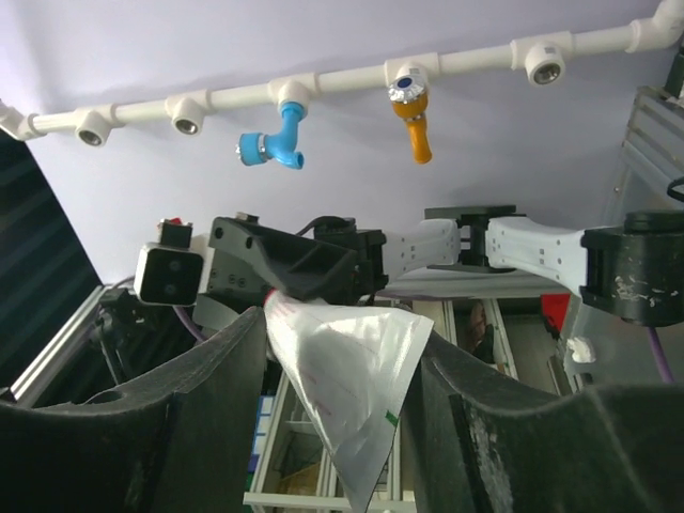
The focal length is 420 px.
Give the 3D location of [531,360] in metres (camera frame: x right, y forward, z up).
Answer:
(1.117, 2.496, -0.606)

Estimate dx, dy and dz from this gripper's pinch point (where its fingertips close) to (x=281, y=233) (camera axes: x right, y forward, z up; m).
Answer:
(-0.036, 0.124, 0.036)

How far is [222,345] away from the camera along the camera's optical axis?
103mm

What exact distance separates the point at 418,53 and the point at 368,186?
0.669ft

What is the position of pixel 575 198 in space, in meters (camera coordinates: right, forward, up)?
(0.351, 0.633, 0.093)

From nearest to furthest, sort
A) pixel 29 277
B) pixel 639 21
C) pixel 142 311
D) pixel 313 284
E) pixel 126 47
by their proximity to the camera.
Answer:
pixel 313 284 < pixel 639 21 < pixel 126 47 < pixel 142 311 < pixel 29 277

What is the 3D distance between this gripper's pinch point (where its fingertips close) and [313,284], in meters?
0.06

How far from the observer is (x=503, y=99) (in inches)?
21.66

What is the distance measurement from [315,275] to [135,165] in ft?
1.86

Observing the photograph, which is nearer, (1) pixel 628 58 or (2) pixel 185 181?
(1) pixel 628 58

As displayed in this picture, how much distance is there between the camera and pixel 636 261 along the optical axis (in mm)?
313

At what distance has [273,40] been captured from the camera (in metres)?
0.53

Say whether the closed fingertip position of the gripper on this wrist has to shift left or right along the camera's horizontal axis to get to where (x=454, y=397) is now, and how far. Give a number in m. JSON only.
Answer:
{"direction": "right", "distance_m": 0.024}

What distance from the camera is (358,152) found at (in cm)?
61.8

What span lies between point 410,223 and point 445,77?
9.21 inches

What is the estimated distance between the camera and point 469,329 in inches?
117.95

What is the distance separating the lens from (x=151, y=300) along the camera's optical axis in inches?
11.85

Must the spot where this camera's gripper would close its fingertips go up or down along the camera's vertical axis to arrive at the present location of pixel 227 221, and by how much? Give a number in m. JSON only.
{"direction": "up", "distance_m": 0.044}

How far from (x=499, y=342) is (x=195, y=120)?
2.35m

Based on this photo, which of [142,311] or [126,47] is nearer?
[126,47]

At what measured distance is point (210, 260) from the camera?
0.31m

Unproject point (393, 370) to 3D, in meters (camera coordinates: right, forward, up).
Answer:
(0.013, 0.114, -0.030)

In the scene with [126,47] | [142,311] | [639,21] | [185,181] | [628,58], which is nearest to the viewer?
[639,21]

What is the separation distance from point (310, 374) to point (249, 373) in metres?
0.02

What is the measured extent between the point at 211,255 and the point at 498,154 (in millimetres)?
454

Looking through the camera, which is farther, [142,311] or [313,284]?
[142,311]

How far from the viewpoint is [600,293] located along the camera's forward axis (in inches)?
13.69
